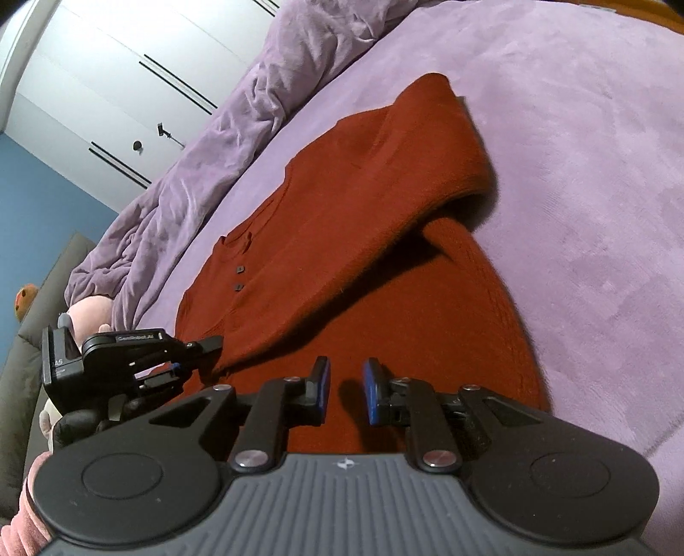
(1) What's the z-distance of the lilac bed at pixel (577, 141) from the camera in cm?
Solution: It's roughly 12.6 centimetres from the lens.
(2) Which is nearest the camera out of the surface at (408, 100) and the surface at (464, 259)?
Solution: The surface at (464, 259), I think.
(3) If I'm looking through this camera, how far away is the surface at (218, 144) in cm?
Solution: Somewhere near 68.7 centimetres.
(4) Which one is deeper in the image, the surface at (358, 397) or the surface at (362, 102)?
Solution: The surface at (362, 102) is further.
